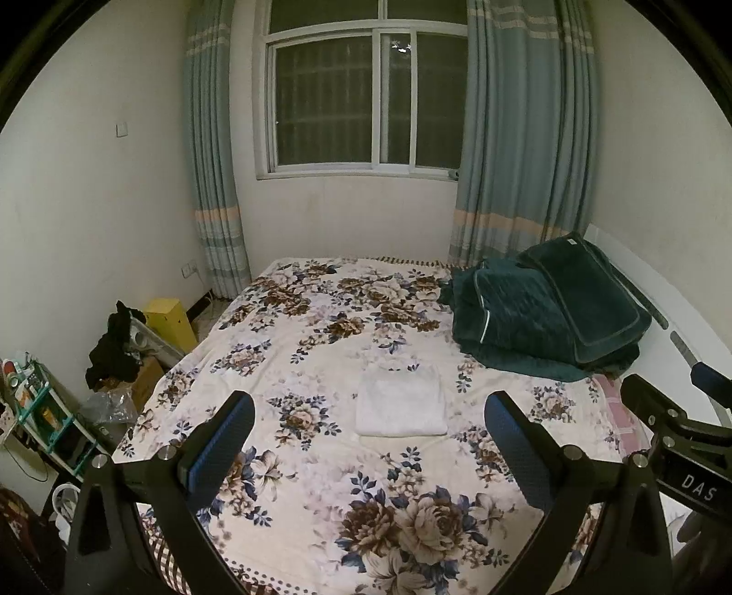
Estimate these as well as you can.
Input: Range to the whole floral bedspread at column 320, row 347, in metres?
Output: Roughly 0.95m from the viewpoint.
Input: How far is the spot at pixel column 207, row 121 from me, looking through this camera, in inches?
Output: It's 48in away.
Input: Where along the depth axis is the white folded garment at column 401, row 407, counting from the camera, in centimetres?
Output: Approximately 75cm.
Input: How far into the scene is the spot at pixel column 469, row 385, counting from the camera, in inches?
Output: Close to 32in.
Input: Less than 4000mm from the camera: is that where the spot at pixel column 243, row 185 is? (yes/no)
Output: Yes
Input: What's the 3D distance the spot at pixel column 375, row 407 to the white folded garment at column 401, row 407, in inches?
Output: Around 3in.
